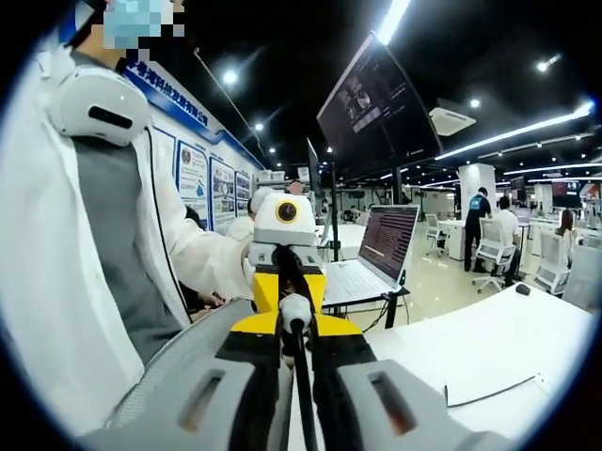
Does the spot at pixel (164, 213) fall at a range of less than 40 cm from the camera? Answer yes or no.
Yes.
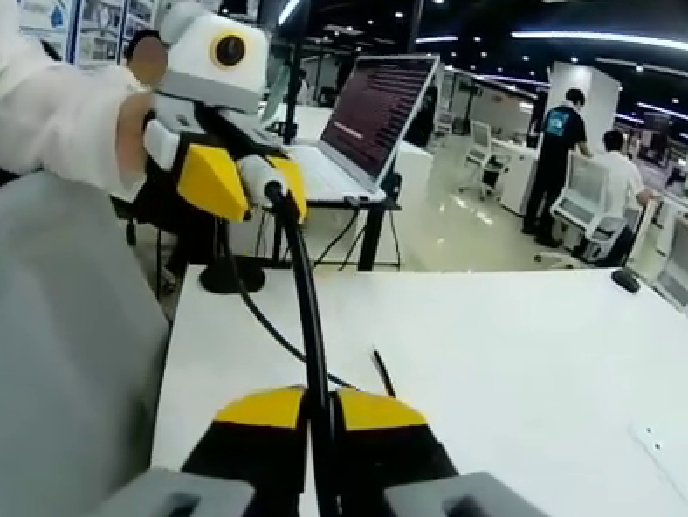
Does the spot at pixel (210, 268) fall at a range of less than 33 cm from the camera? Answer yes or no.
No.
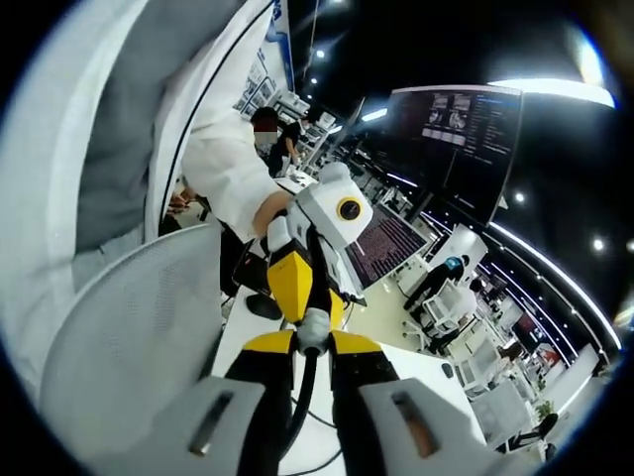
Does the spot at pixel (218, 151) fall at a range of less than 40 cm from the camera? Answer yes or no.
Yes.
